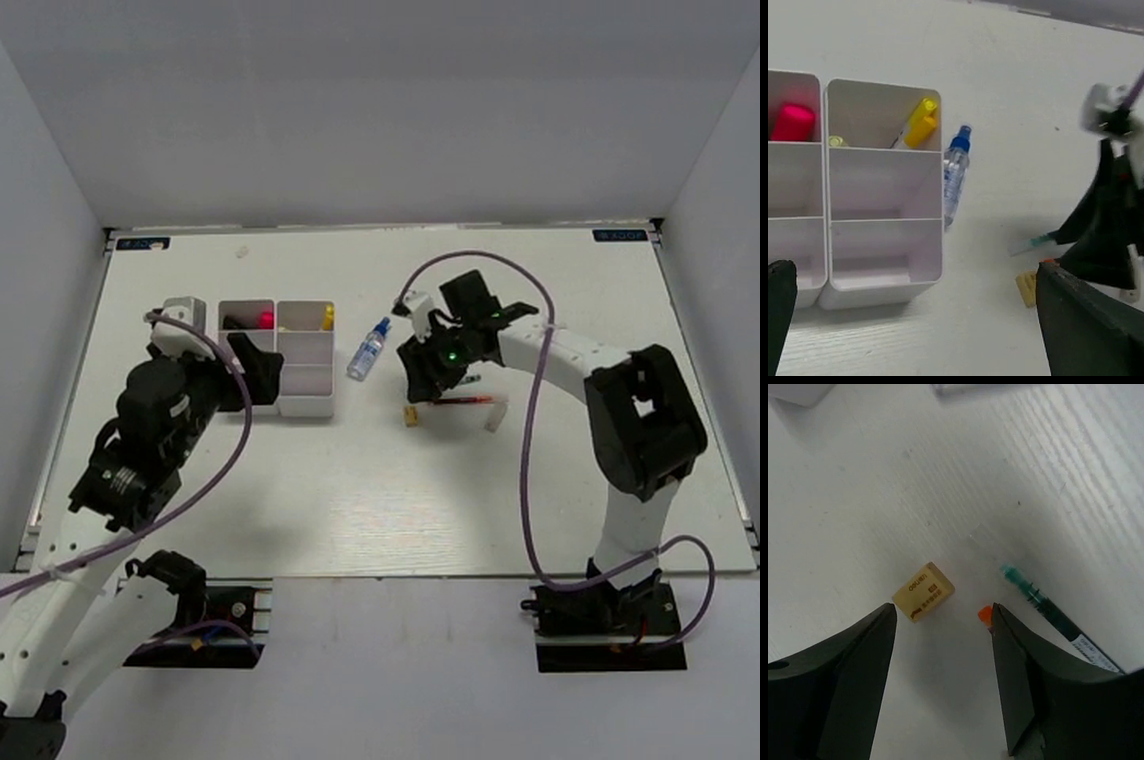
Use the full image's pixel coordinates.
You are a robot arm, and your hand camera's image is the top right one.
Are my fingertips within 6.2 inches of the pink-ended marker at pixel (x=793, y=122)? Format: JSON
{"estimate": false}

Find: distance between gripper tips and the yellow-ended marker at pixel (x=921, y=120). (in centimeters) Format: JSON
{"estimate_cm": 23.4}

